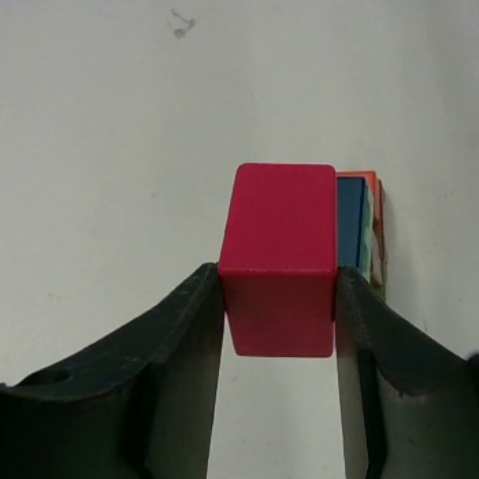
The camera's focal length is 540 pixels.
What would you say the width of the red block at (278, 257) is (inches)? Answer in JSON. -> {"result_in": 1.3}
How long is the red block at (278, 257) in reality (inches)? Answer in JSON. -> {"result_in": 2.4}
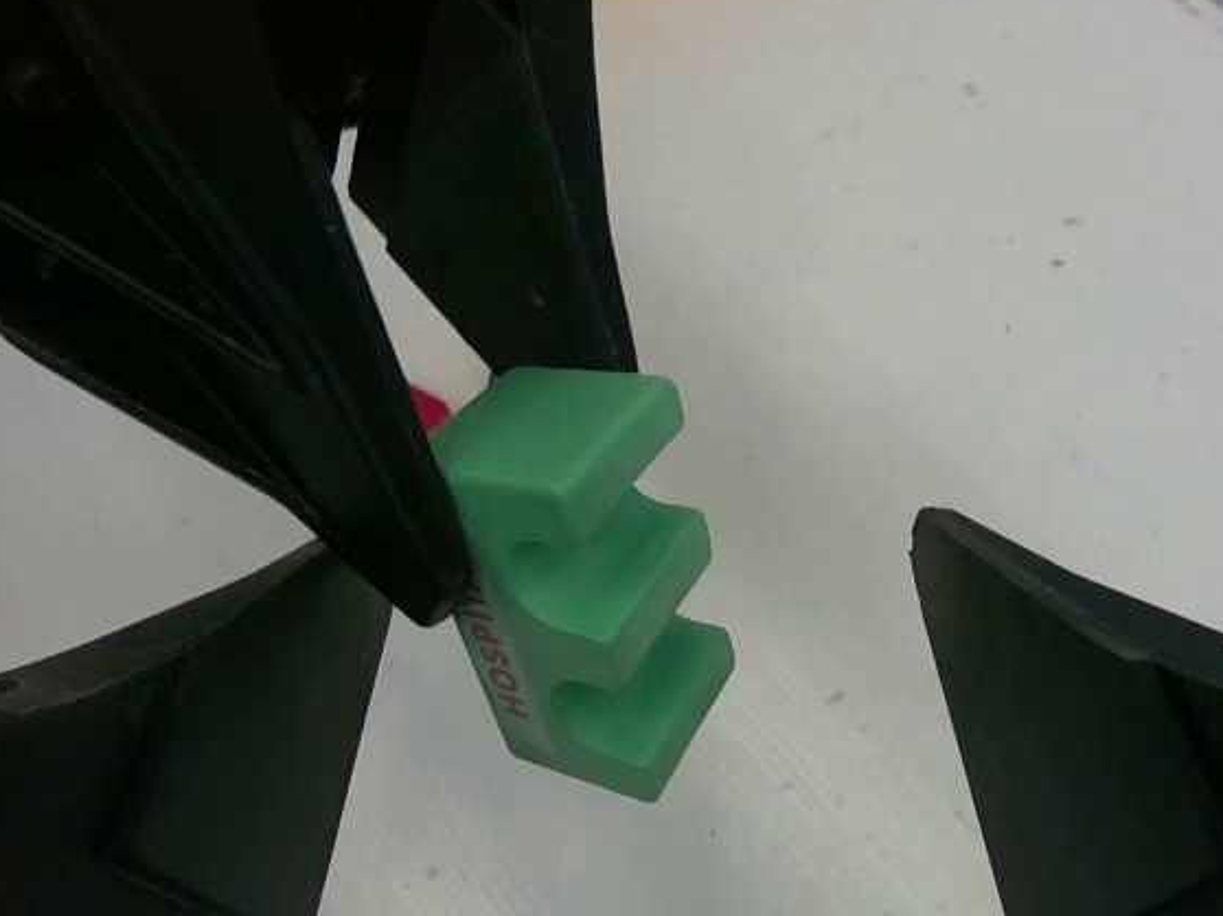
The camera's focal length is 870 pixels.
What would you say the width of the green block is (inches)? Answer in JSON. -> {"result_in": 1.5}
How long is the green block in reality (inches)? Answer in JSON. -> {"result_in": 2.6}
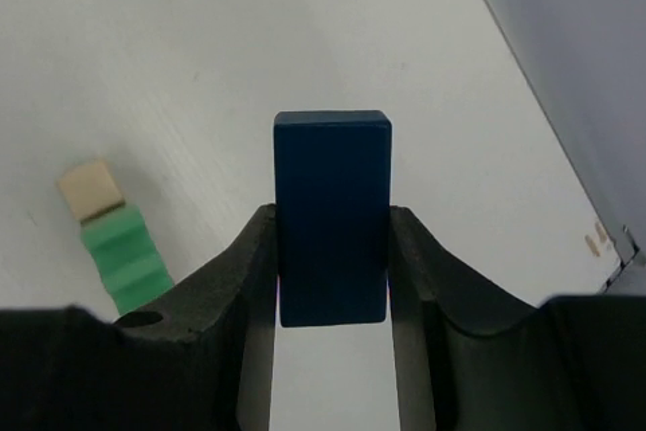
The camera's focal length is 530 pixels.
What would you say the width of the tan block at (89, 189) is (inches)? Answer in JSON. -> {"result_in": 1.1}
